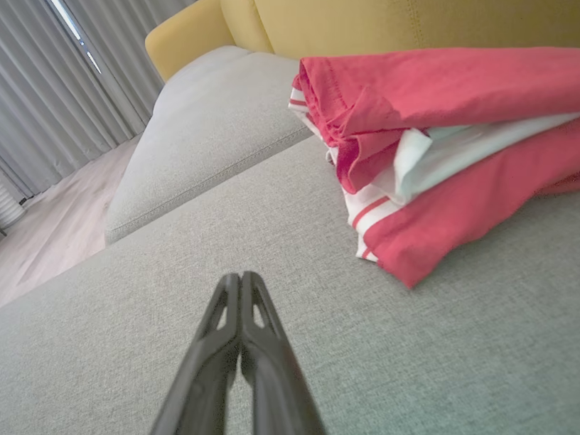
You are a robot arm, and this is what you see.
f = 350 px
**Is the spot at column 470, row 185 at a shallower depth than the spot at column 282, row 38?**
yes

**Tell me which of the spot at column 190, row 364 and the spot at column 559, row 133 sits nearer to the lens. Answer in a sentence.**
Of the spot at column 190, row 364 and the spot at column 559, row 133, the shallower in depth is the spot at column 190, row 364.

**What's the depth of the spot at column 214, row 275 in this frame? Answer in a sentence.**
From the lens, the spot at column 214, row 275 is about 24.8 centimetres away.

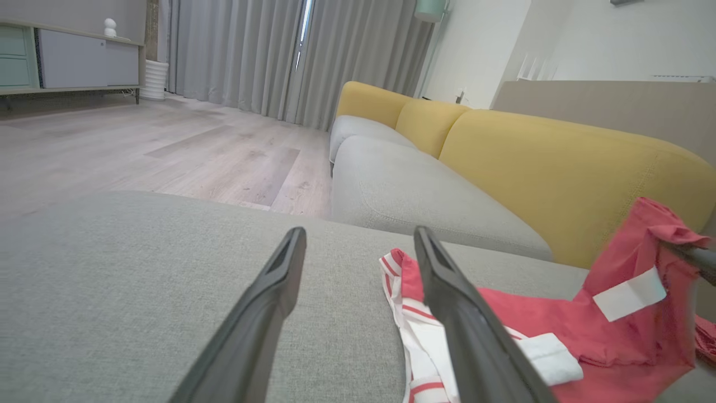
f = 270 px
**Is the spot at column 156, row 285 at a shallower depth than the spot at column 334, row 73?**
yes

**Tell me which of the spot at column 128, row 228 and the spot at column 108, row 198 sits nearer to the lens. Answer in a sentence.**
Of the spot at column 128, row 228 and the spot at column 108, row 198, the shallower in depth is the spot at column 128, row 228.

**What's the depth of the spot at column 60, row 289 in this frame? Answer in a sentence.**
From the lens, the spot at column 60, row 289 is about 19.9 centimetres away.

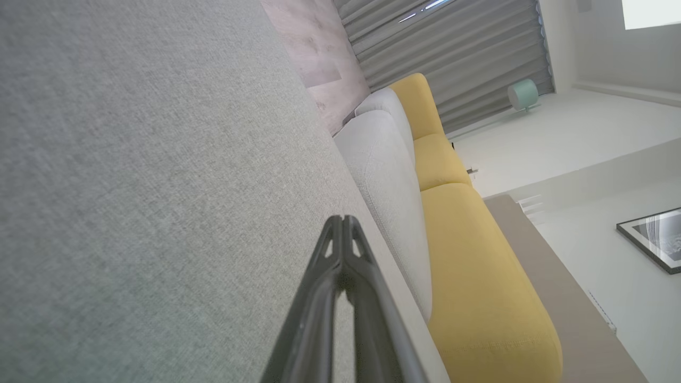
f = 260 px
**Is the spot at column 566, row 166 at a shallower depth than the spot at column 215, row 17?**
no

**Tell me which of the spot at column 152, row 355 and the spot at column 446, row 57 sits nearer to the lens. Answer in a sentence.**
Of the spot at column 152, row 355 and the spot at column 446, row 57, the shallower in depth is the spot at column 152, row 355.

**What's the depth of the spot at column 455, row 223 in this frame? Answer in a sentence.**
From the lens, the spot at column 455, row 223 is about 126.8 centimetres away.

